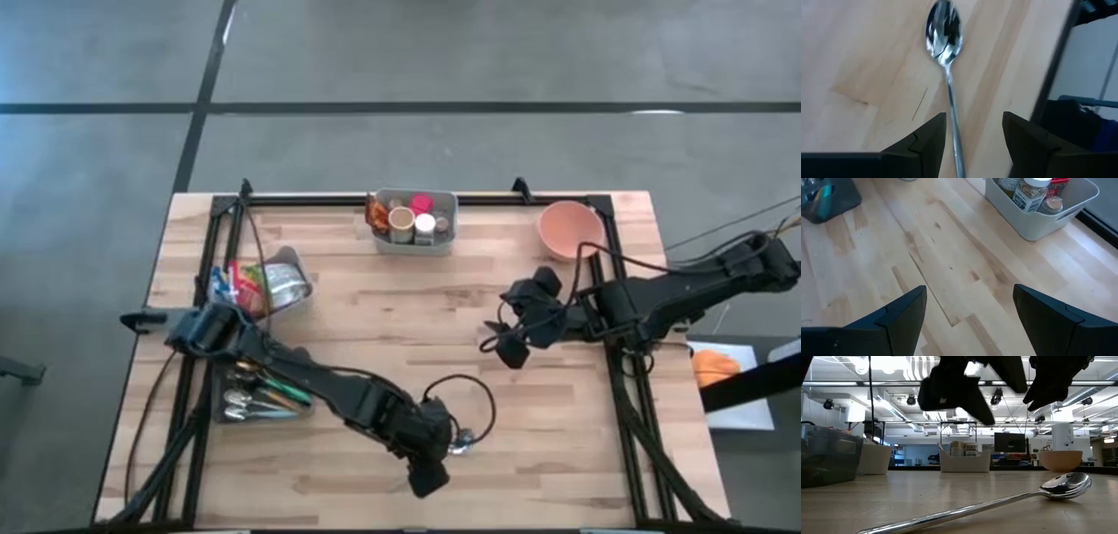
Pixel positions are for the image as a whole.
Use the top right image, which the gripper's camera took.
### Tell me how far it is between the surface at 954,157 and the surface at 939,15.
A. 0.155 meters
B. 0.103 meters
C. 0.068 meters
A

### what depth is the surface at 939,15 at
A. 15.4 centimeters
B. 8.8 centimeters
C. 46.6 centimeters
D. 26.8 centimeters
A

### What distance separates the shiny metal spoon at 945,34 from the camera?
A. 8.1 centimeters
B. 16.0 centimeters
B

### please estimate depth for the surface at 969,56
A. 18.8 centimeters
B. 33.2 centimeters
A

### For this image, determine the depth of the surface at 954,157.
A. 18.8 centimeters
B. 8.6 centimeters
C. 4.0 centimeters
A

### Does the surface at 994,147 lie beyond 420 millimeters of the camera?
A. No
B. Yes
A

